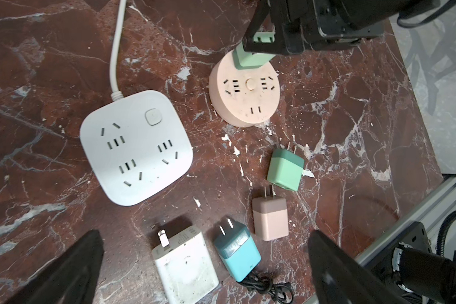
If a robot asked for the item further right, in the camera's view, chose wrongly, which did it take, the green plug at (x=286, y=167) or the white square power strip at (x=134, y=139)?
the white square power strip
Which side of the white square power strip at (x=134, y=139), right or left as the camera sees it, would you poke so that it slides farther from the green plug at (x=286, y=167)?
right
Would placing the white square power strip at (x=134, y=139) require more free space than placing the blue plug at (x=234, y=244)?
yes
Would the white square power strip at (x=134, y=139) slide through a gap that the blue plug at (x=234, y=244) only barely fits through?
no
